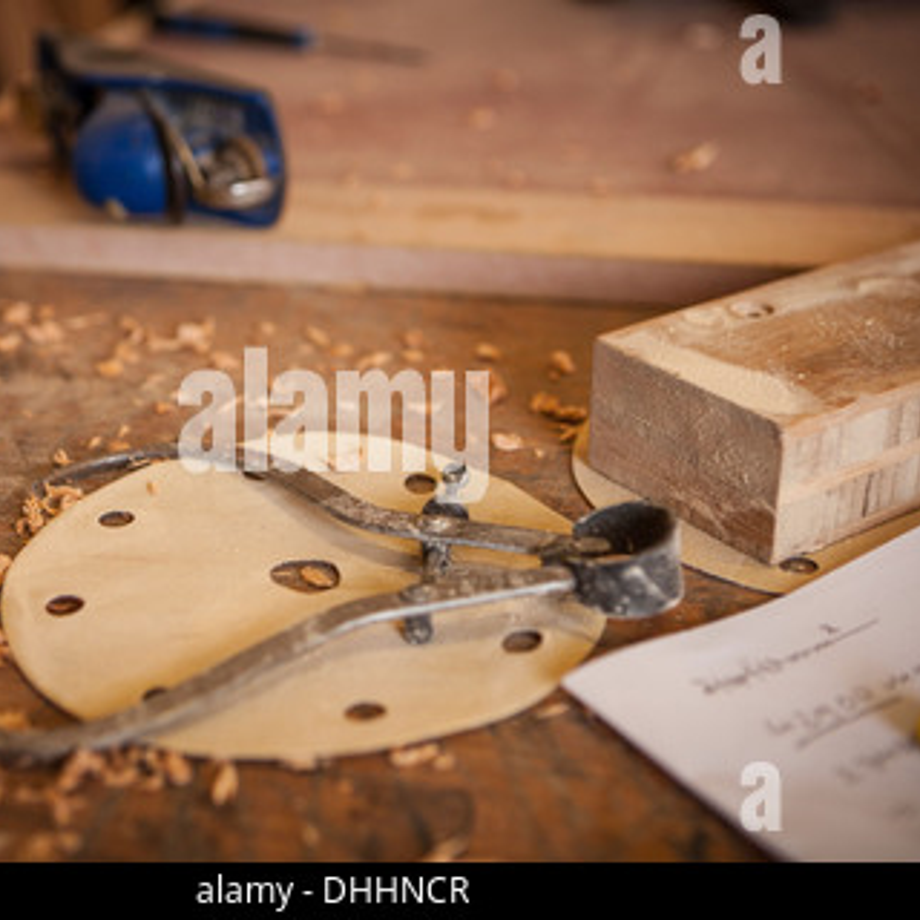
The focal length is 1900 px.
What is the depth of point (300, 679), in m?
0.49
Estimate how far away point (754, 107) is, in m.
0.87
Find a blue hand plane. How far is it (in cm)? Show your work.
Position in the image: (162, 136)
Edge pixels: (41, 79), (283, 194)
Span in pixels = √((283 − 41)² + (194 − 79)²) = 268 px
Actual span ≈ 10.0 cm
Depth = focal length × actual span / span in pixels = 1900 × 10.0 / 268 = 70.9 cm
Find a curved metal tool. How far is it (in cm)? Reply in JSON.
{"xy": [567, 567], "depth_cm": 50.2}
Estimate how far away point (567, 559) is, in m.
0.50
